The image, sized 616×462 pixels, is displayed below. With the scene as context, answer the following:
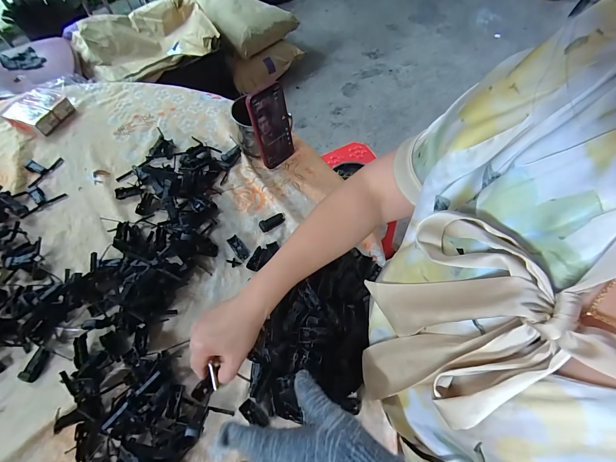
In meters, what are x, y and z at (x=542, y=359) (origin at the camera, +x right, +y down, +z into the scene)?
(0.137, 0.075, 0.178)

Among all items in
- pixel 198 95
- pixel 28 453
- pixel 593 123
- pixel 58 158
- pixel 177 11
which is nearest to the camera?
pixel 593 123

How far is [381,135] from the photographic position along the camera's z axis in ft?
5.975

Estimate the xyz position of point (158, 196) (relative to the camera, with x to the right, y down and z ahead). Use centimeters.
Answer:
(-29.5, -6.8, 60.0)

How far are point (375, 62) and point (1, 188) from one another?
2217 millimetres

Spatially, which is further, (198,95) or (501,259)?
(198,95)

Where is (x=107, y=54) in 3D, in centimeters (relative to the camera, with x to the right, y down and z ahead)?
(-106.6, -93.8, 161.7)

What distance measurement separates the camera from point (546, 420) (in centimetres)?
17.6

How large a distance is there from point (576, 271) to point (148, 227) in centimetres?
60.4

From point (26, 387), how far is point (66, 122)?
0.576 meters

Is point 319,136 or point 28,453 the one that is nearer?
point 28,453

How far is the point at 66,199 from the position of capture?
0.607 metres

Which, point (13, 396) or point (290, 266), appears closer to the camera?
point (290, 266)

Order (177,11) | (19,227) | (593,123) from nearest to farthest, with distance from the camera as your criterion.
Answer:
(593,123) → (19,227) → (177,11)

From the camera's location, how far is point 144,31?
1.763 metres

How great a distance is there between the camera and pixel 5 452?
416mm

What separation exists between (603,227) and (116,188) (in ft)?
2.323

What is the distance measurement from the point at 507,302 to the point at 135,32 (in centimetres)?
223.8

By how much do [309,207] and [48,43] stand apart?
183.5 cm

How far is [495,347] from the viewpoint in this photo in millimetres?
194

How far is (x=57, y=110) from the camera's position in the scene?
696mm

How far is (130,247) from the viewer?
1.779 ft

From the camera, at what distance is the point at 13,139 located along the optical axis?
0.675 metres
